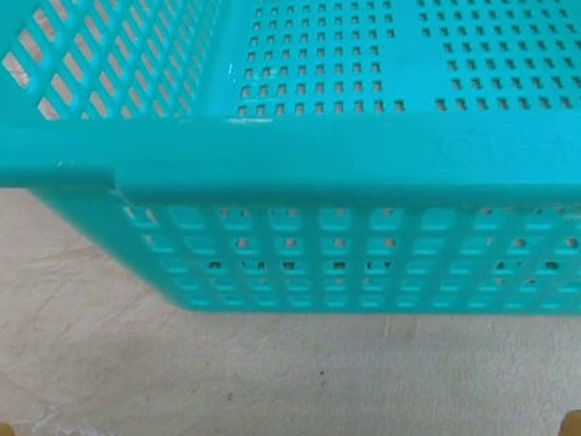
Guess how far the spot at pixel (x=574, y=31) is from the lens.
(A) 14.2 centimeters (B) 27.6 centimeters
(B) 27.6 centimeters
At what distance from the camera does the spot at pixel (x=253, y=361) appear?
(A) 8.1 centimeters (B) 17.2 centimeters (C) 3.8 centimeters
(B) 17.2 centimeters
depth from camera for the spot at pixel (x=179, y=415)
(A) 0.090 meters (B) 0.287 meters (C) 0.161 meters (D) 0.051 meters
(C) 0.161 meters
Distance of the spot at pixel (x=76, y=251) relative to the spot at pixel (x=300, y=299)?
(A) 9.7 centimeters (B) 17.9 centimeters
(A) 9.7 centimeters
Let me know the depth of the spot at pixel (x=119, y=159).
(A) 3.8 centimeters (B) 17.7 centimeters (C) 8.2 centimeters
(C) 8.2 centimeters
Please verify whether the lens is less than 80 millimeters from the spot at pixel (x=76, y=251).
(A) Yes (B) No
(B) No
